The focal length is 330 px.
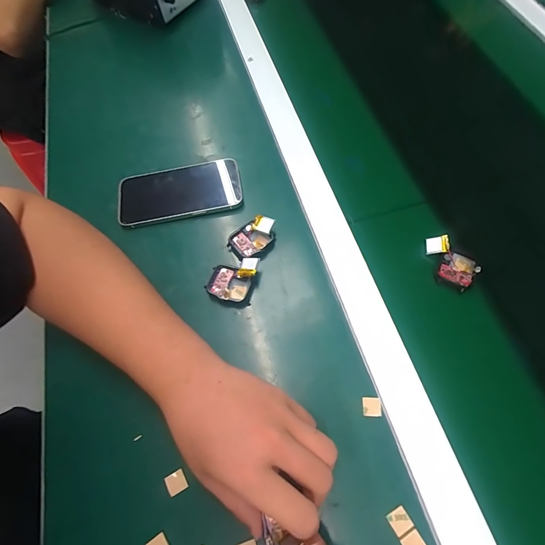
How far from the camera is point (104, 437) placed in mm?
291

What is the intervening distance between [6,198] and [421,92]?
5.714ft

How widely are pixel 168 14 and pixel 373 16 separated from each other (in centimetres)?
120.4

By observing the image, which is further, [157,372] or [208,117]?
[208,117]

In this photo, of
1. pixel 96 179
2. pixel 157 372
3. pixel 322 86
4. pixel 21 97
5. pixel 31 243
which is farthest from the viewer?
pixel 322 86

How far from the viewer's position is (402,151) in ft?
5.750

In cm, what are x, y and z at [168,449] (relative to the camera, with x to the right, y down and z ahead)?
(-9.1, 15.4, 28.4)

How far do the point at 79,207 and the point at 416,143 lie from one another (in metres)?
1.733

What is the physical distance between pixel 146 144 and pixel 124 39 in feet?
0.891

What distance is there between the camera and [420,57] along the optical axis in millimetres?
1417

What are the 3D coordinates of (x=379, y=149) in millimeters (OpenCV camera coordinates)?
(550, -629, 1677)

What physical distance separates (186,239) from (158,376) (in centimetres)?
17.0

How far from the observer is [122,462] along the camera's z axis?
28.3 centimetres

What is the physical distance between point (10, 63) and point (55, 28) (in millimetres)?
188

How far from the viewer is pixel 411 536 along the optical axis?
0.250 m

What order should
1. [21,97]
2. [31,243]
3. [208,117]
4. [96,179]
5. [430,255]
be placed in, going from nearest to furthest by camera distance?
1. [31,243]
2. [430,255]
3. [96,179]
4. [208,117]
5. [21,97]

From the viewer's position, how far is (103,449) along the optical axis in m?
0.287

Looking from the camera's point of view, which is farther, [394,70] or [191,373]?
[394,70]

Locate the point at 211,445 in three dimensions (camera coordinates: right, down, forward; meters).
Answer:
(-0.041, 0.117, 0.221)

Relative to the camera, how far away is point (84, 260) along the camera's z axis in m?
0.289

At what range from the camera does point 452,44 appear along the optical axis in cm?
111.7

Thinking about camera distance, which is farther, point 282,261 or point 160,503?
point 282,261

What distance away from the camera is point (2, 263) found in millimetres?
266
